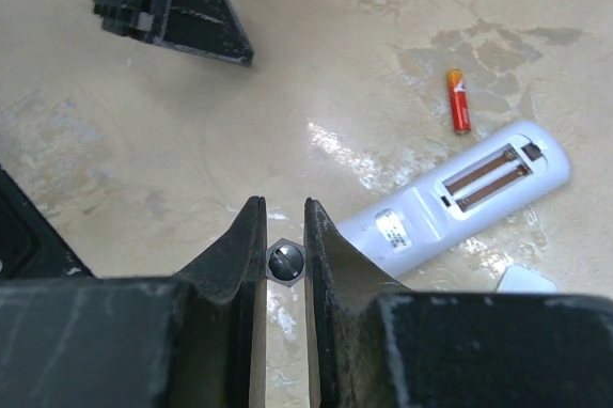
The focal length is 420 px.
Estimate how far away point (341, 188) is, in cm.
28.2
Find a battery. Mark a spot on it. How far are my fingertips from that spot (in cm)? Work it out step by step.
Where the fingertips would meet: at (287, 208), depth ≈ 14.9 cm
Battery: at (455, 76), depth ≈ 27.4 cm
Forward = object depth - fingertip depth = 27.4 - 14.9 = 12.5 cm
Right of the fingertips ≈ 10.9 cm
Down from the fingertips ≈ -7.1 cm
Total distance = √(forward² + right² + down²) = √(12.5² + 10.9² + (-7.1)²) = 18.0 cm
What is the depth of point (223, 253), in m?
0.094
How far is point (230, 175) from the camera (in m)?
0.307
